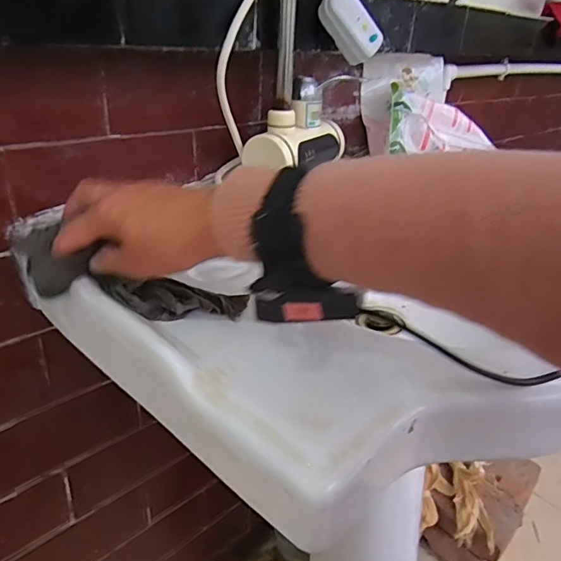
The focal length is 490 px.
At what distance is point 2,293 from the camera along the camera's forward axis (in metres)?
0.501

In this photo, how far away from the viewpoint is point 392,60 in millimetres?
745

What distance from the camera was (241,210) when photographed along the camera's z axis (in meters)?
0.285

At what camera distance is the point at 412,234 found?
0.226 m

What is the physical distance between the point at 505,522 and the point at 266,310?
0.745m

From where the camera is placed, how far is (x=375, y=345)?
1.096ft

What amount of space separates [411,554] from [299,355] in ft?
2.005

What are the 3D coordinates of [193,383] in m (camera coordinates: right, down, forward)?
(-0.056, 0.065, 0.320)

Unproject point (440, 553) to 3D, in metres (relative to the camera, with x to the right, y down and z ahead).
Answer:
(0.281, 0.477, 0.865)

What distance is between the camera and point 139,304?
0.382 m

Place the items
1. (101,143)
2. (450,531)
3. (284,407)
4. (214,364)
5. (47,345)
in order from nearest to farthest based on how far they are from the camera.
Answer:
(284,407) → (214,364) → (101,143) → (47,345) → (450,531)

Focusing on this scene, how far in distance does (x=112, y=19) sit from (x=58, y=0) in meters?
0.046

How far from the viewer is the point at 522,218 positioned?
19.8cm

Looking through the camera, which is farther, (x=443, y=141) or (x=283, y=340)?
(x=443, y=141)

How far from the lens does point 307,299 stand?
11.97 inches

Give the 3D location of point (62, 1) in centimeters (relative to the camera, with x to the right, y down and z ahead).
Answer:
(-17.3, -22.3, 38.8)

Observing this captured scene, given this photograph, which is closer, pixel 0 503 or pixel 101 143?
pixel 101 143

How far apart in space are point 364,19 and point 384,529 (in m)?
0.693

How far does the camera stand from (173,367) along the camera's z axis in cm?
32.6

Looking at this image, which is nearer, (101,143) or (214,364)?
(214,364)

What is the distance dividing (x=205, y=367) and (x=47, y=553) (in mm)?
520

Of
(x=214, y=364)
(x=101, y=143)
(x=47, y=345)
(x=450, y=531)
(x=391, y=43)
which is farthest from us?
(x=450, y=531)

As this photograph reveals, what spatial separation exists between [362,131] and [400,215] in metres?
0.582
